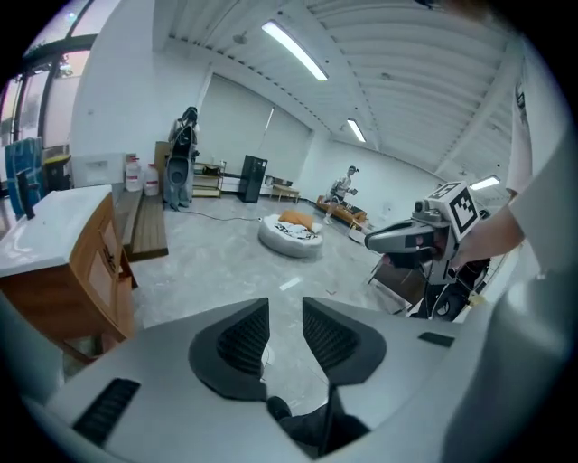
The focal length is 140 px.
Q: Tell which is farther away: point (407,255) or point (267,285).
A: Point (267,285)
Q: In this photo, does point (189,215) lie less than 1.3 m from the point the shot was taken from? (yes/no)
A: No
Q: What distance is point (346,145) from the camera at?
A: 4.28 m
Q: Quick one: point (220,231) or point (206,206), which is farther out from the camera?
A: Point (206,206)
Q: How far into the scene is point (368,196), counting from the camera?
A: 4.06 m
